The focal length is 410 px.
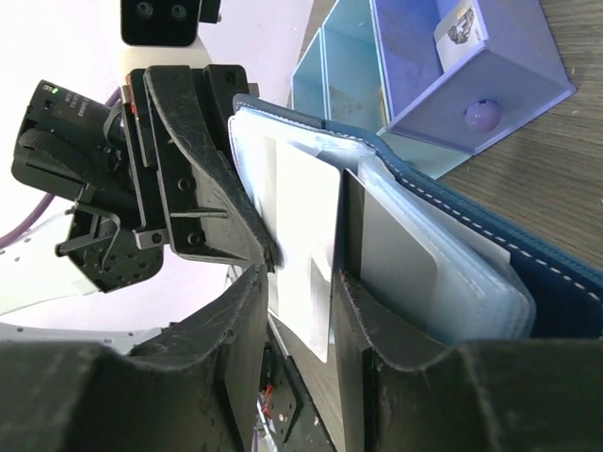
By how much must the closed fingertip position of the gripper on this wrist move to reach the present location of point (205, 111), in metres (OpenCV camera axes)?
(-0.050, -0.079, 0.069)

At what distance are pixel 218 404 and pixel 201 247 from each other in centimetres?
16.2

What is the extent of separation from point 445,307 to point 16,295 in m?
0.357

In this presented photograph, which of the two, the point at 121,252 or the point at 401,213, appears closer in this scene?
the point at 401,213

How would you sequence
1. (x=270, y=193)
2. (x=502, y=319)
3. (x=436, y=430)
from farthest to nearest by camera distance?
(x=270, y=193) → (x=502, y=319) → (x=436, y=430)

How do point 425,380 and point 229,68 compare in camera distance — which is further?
point 229,68

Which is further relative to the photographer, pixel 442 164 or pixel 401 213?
pixel 442 164

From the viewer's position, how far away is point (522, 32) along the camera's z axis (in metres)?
0.218

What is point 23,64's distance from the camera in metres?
0.582

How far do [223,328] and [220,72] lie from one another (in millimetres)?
173

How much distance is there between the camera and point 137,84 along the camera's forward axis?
21.0 cm

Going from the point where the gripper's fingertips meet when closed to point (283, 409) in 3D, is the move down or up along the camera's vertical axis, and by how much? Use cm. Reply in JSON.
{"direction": "down", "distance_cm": 20.5}

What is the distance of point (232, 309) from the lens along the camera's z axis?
0.098m

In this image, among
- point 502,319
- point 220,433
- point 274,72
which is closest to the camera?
point 220,433

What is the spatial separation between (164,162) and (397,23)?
0.199 metres

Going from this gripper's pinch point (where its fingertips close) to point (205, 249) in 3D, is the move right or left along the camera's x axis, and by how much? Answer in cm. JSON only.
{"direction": "left", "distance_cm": 4.9}

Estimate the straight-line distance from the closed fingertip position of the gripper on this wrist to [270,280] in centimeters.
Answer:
3.5

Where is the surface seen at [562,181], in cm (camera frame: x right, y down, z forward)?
(14.7, -2.5, 22.5)

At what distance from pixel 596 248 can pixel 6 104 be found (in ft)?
2.379

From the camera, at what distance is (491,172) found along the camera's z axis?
27.0cm

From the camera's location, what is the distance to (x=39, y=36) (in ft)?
1.887

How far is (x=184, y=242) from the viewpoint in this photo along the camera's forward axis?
220 mm

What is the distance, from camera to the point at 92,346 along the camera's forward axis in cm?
3.4

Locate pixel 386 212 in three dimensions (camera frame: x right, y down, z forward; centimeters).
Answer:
(2.4, -0.4, 11.4)

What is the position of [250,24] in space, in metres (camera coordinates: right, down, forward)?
(-0.082, -0.323, 0.650)

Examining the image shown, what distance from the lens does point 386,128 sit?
0.822 ft

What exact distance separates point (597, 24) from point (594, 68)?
2.4 centimetres
